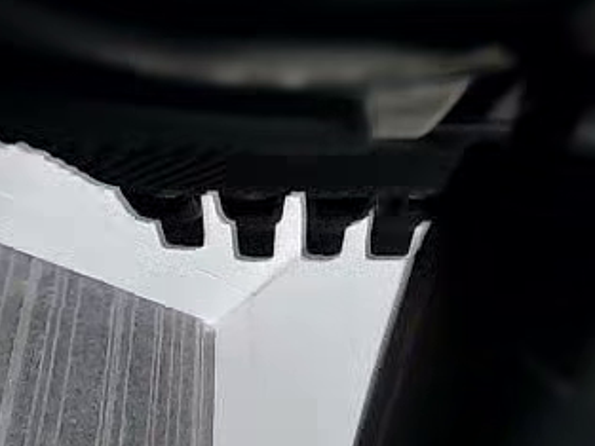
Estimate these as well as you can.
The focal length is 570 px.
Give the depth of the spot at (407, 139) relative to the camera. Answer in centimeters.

6.5

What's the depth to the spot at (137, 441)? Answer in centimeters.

68.4

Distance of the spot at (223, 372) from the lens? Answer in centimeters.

80.5

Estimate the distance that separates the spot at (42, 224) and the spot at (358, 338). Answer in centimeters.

41.2

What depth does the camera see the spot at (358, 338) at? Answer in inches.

24.4

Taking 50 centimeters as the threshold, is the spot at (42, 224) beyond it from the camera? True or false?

true

